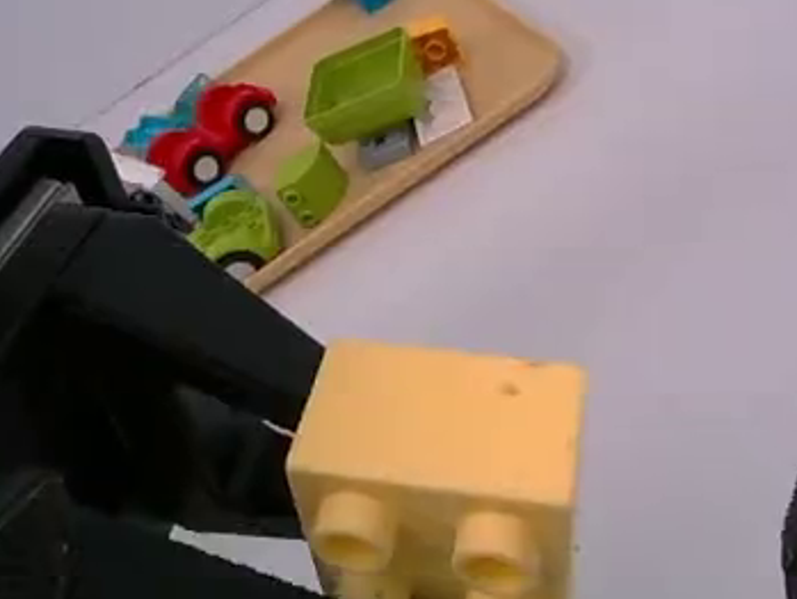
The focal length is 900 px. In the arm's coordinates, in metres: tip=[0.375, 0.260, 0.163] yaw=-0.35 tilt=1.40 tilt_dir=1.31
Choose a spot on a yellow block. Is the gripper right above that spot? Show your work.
Yellow block: at (437, 435)
Going straight down, the gripper lands at: (444, 526)
Error right in the image ≈ 0.001 m
Error up in the image ≈ 0.010 m
Image right, in the arm's axes = (cos(yaw), sin(yaw)) = (cos(-0.35), sin(-0.35)) = (0.939, -0.343)
Image up, in the arm's axes = (-sin(yaw), cos(yaw)) = (0.343, 0.939)
Move = error right × image right + error up × image up = 0.001 × (0.939, -0.343) + 0.010 × (0.343, 0.939) = (0.004, 0.009) m
Goal = tip + move = (0.375, 0.260) + (0.004, 0.009) = (0.379, 0.269) m
Length of the move = √(0.004² + 0.009²) = 0.010 m
Lined up (within 0.02 m)? 0.010 < 0.02, so yes
